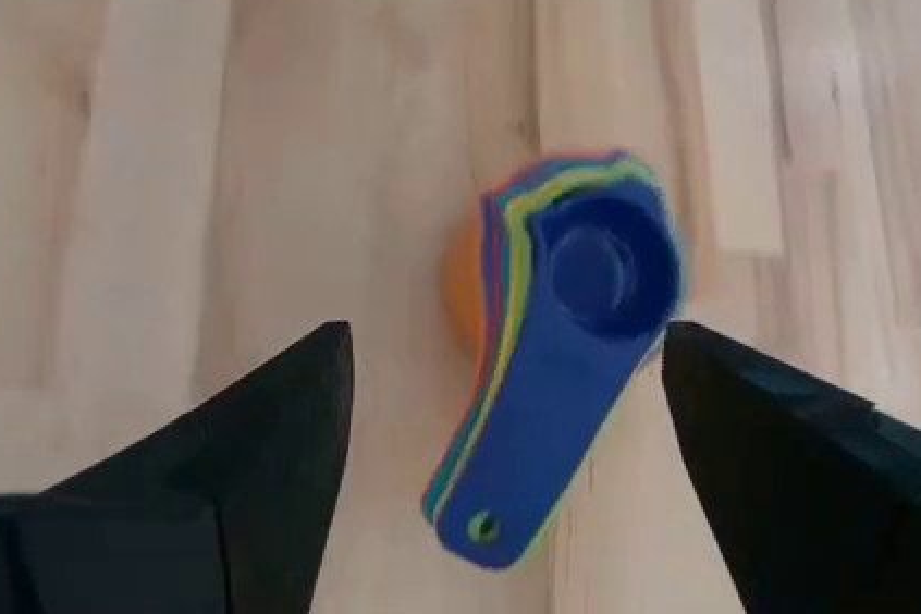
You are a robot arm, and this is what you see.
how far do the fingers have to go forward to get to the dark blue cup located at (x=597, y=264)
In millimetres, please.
129 millimetres.
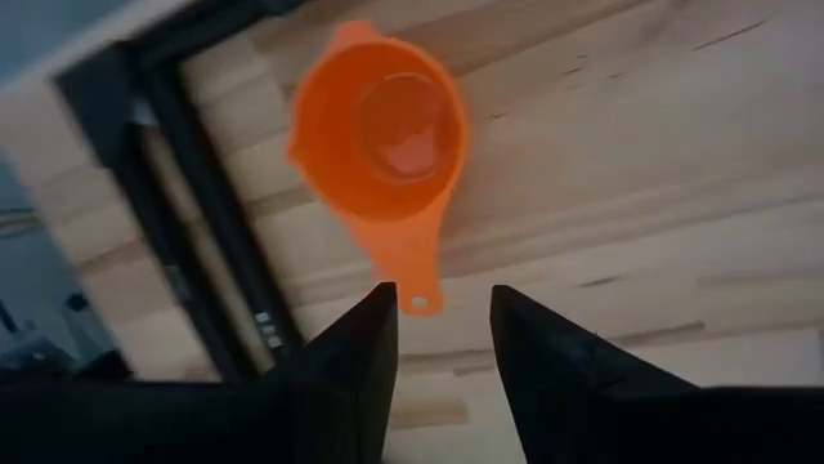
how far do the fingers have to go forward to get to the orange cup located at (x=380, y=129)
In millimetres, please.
151 millimetres.
